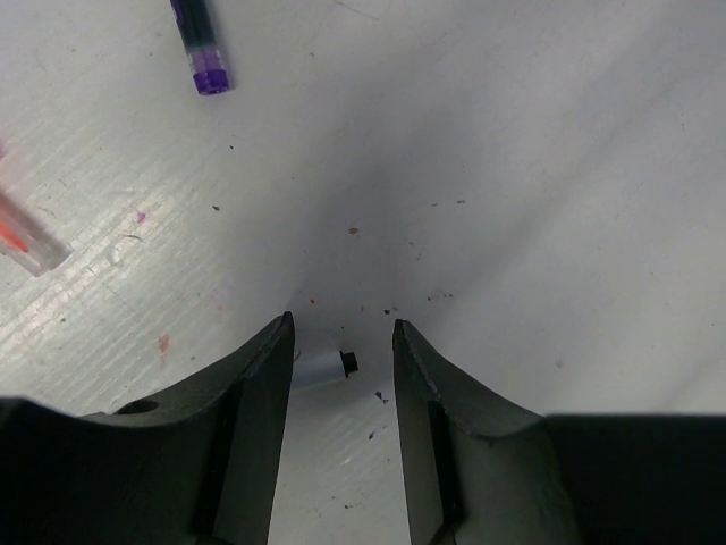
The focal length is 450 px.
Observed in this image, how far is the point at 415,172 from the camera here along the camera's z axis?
151 millimetres

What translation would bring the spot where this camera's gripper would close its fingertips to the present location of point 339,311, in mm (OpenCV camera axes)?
(-2, -5, 7)

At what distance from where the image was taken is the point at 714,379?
200 mm

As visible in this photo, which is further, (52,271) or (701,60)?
(701,60)

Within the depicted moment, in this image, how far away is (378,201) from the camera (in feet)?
0.49

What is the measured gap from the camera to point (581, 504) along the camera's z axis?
0.03 meters

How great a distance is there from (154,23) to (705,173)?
20.6 cm

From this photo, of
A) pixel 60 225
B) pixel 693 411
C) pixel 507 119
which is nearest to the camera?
pixel 60 225

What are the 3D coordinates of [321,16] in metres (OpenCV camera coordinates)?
(-0.012, -0.079, 0.135)

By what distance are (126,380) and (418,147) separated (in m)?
0.12

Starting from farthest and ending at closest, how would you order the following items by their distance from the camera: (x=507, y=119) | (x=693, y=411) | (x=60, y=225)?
(x=693, y=411), (x=507, y=119), (x=60, y=225)

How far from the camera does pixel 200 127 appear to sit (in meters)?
0.13

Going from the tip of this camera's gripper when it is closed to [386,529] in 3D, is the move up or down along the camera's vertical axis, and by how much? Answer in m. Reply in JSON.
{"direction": "down", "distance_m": 0.086}

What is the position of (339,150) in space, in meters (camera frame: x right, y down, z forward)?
(-0.007, -0.041, 0.145)

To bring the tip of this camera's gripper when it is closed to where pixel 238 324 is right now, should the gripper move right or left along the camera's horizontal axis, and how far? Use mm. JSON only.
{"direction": "left", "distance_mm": 35}

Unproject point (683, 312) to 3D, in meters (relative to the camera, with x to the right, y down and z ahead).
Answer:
(0.138, 0.016, 0.189)

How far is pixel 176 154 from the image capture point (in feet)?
0.44

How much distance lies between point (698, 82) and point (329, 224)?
15.1 cm

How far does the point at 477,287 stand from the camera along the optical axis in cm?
16.5

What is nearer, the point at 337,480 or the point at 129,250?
the point at 129,250

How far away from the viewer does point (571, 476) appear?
0.03m

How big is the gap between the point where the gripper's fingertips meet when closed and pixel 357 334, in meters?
0.01

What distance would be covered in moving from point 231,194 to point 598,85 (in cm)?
13.5

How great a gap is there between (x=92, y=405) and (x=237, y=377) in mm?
85

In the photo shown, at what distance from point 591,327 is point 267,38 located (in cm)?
16.1

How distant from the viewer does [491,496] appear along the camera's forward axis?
0.159 feet
